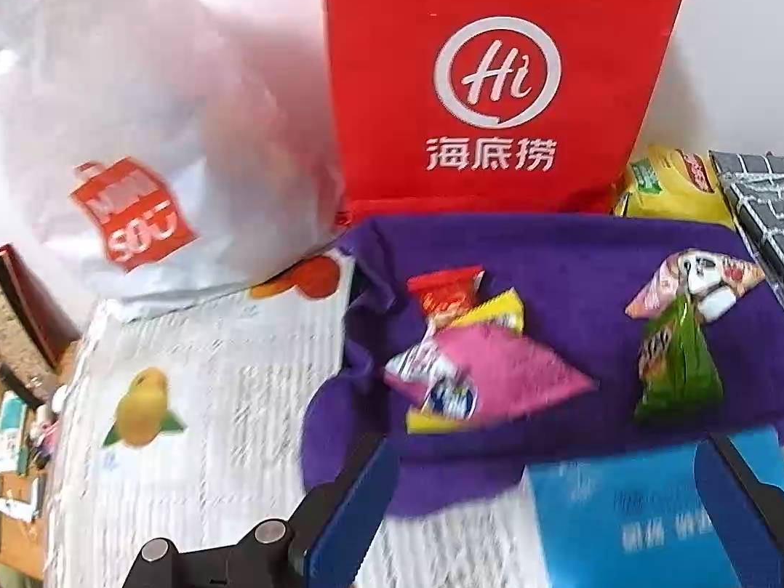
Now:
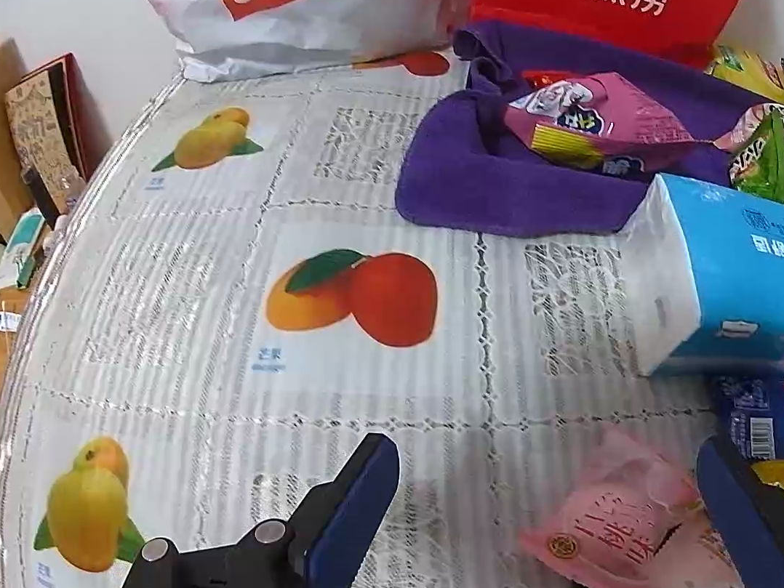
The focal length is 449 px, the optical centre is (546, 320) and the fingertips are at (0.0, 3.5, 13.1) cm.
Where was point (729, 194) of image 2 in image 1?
[601, 479]
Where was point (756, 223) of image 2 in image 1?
[629, 508]
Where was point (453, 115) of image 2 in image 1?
[330, 407]
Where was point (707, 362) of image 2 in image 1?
out of view
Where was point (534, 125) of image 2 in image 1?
[408, 405]
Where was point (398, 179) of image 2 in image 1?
[303, 466]
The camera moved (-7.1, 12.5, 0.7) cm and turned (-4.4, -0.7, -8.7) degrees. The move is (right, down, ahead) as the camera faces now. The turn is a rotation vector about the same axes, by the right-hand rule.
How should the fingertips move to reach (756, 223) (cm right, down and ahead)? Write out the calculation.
Same point in image 1: (629, 508)
Lens distortion: too large to triangulate
Depth by eye ~ 19.4 cm
Right of the camera ~ 10.0 cm
Down from the camera ~ -4.6 cm
Offset = (right, down, depth) - fingertips = (10.0, -4.6, 19.4) - (0.0, 3.5, 13.1) = (10.0, -8.1, 6.3) cm
Between the fingers? no
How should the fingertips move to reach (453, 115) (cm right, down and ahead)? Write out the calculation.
Same point in image 1: (330, 407)
Lens distortion: too large to triangulate
Depth by eye ~ 21.6 cm
Right of the camera ~ -4.9 cm
Down from the camera ~ -10.8 cm
Offset = (right, down, depth) - fingertips = (-4.9, -10.8, 21.6) - (0.0, 3.5, 13.1) = (-4.9, -14.3, 8.5) cm
Between the fingers? no
